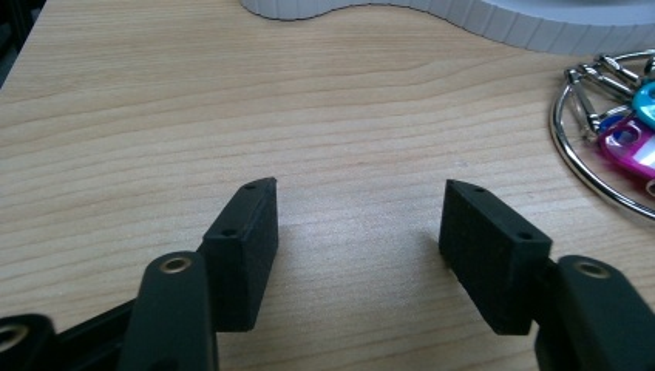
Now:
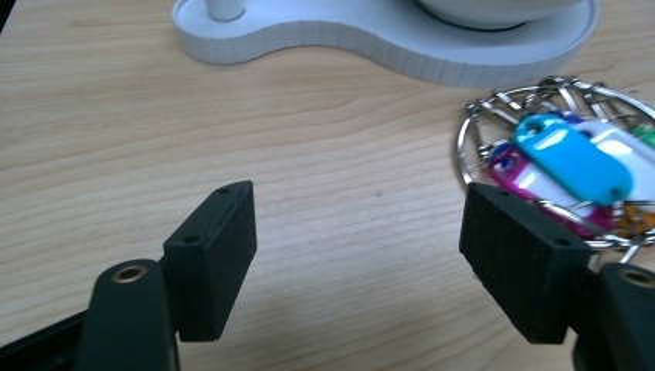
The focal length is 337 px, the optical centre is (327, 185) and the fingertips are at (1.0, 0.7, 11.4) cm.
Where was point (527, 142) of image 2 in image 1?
[649, 113]
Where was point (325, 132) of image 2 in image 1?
[399, 94]
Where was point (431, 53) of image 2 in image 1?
[524, 11]
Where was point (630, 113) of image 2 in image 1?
out of view
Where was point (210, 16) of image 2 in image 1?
out of view
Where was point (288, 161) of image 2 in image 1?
[358, 123]
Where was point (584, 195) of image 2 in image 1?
out of view
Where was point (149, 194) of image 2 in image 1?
[204, 149]
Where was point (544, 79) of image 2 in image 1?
out of view
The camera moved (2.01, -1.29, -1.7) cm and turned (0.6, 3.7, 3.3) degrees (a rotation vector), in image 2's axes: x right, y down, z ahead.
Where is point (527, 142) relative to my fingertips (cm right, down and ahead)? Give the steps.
In image 1: (649, 113)
Lens distortion: small
Corrected for the turn = (649, 113) rotated by (-0.6, -3.7, -3.3) degrees = (605, 104)
Parallax in x = 605 - 527 = 78 px
Pixels from centre = 605 - 327 = 278 px
Depth = (focal length * move right - pixels from centre * move ahead) / parallax = (337 * 2.01 - 278 * (-1.7)) / 78 = (677.37 - (-472.6)) / 78 = 1149.97 / 78 = 14.7 cm
Right of the camera = (x - centre x) * depth / focal length = (527 - 327) * 14.7 / 337 = 8.7 cm
Down from the camera = (y - centre y) * depth / focal length = (142 - 185) * 14.7 / 337 = -1.9 cm
Offset = (right, down, depth) - fingertips = (8.7, -1.9, 14.7) - (1.0, 0.7, 11.4) = (7.7, -2.6, 3.3) cm
Between the fingers? no
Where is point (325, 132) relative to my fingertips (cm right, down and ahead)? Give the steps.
In image 1: (399, 94)
Lens distortion: small
Corrected for the turn = (399, 94) rotated by (-0.6, -3.7, -3.3) degrees = (371, 95)
Parallax in x = 371 - 325 = 46 px
Pixels from centre = 371 - 327 = 44 px
Depth = (focal length * move right - pixels from centre * move ahead) / parallax = (337 * 2.01 - 44 * (-1.7)) / 46 = (677.37 - (-74.8)) / 46 = 752.17 / 46 = 16.4 cm
Right of the camera = (x - centre x) * depth / focal length = (325 - 327) * 16.4 / 337 = -0.1 cm
Down from the camera = (y - centre y) * depth / focal length = (132 - 185) * 16.4 / 337 = -2.6 cm
Offset = (right, down, depth) - fingertips = (-0.1, -2.6, 16.4) - (1.0, 0.7, 11.4) = (-1.1, -3.3, 5.0) cm
Between the fingers? no
